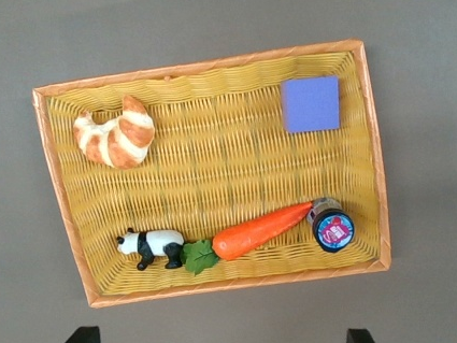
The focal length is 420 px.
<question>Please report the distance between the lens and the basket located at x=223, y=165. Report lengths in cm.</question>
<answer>Its depth is about 56 centimeters.</answer>
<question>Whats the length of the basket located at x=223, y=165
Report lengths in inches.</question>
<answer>I'd guess 16 inches.</answer>
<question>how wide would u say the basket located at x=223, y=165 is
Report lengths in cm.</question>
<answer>Somewhere near 28 centimeters.</answer>
